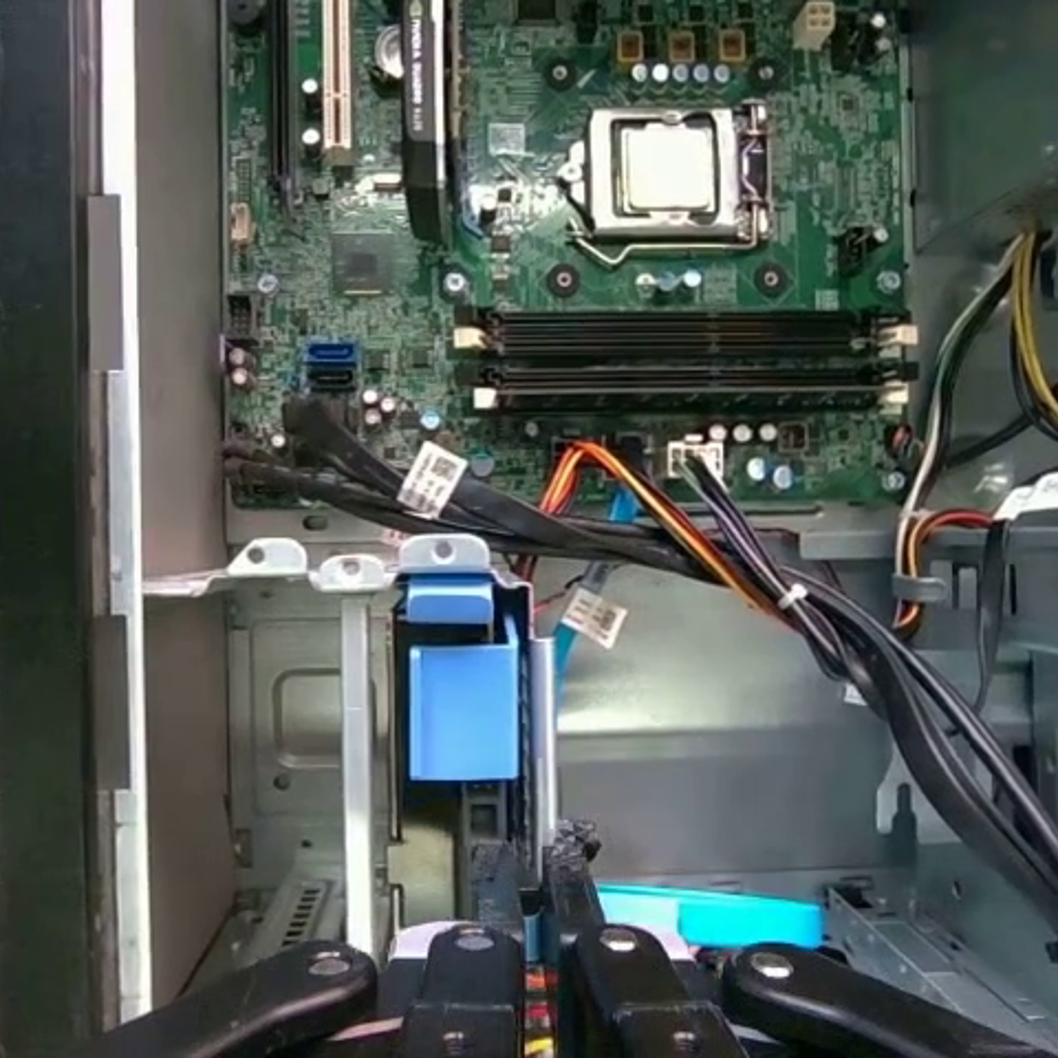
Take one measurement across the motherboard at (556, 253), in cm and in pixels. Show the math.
Actual size ~ 24.3 cm
Edge pixels: (230, 253), (904, 253)
Size in pixels = 904 - 230 = 674 px
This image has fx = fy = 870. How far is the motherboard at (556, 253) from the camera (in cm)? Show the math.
Depth = focal length * actual size / size in pixels = 870 * 24.3 / 674 = 31.4 cm
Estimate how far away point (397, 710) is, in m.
0.174
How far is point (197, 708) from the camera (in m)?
0.275
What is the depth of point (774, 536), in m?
0.320
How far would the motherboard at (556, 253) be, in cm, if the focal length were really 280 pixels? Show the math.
Depth = focal length * actual size / size in pixels = 280 * 24.3 / 674 = 10.1 cm
